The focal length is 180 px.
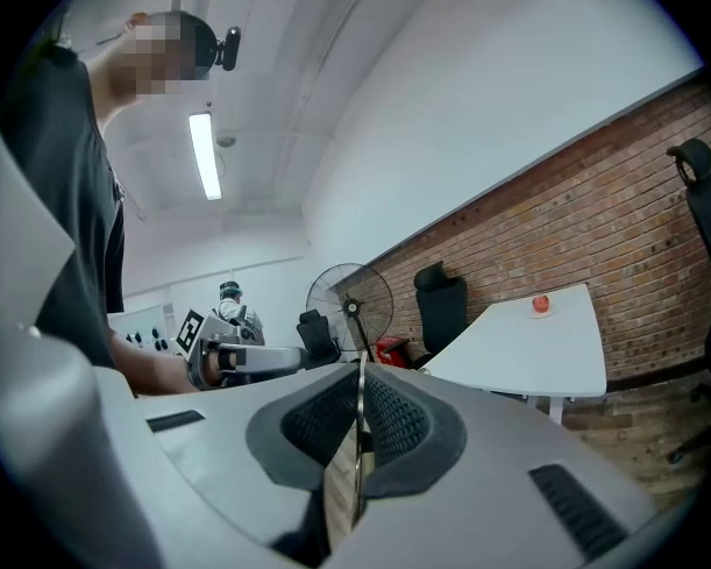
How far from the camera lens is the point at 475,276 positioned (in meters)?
1.093

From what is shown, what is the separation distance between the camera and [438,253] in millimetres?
1309

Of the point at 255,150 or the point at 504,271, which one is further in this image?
the point at 255,150

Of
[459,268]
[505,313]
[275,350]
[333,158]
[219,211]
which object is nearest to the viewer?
[275,350]

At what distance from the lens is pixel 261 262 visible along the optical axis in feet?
9.355

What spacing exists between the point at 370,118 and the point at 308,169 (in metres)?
1.383

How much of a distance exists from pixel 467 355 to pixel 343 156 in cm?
220.4

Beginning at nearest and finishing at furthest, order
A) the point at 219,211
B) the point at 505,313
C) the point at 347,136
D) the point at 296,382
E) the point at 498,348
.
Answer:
the point at 296,382, the point at 498,348, the point at 505,313, the point at 347,136, the point at 219,211

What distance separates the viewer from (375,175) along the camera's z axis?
1.471 meters

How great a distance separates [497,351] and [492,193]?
937 mm

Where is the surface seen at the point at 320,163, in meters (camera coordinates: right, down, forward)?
(-0.521, -1.770, 2.255)

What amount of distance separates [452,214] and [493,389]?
44.82 inches

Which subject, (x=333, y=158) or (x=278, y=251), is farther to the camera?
(x=278, y=251)

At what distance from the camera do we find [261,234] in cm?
294.0

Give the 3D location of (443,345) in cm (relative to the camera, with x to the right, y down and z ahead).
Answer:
(65.9, 45.7, 119.7)

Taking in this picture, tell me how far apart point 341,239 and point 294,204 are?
1614 millimetres

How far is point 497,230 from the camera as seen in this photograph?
89.2 centimetres

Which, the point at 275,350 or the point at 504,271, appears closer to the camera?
the point at 275,350

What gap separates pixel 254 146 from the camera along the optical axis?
168.5 centimetres

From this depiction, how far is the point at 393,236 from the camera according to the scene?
4.915 feet

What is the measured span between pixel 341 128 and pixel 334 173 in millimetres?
564

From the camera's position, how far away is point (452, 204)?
0.980 m

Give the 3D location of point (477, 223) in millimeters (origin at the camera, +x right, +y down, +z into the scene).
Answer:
(809, -401, 989)
